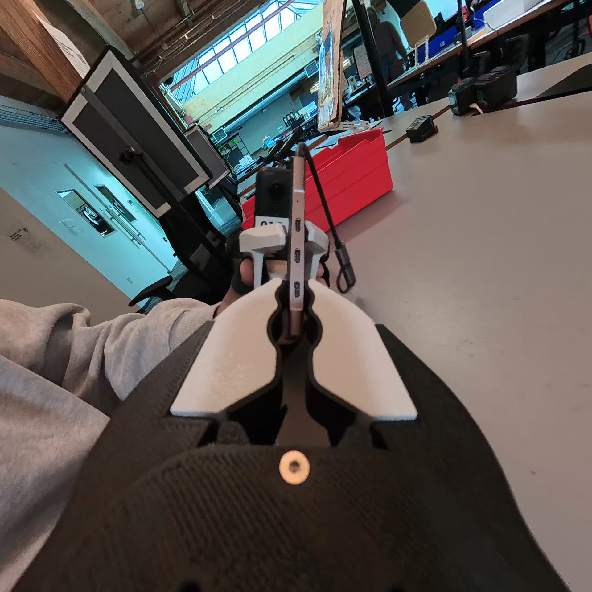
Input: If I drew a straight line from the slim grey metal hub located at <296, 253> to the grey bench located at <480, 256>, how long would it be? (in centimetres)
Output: 20.7
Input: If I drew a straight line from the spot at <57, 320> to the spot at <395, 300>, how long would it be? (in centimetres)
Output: 40.5
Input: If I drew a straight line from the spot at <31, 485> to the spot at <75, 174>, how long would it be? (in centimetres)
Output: 594.3
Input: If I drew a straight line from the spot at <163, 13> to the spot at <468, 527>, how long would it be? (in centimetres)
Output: 679.0
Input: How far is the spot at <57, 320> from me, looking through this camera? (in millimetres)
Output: 311
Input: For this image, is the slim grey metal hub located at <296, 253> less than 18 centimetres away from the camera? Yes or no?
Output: yes
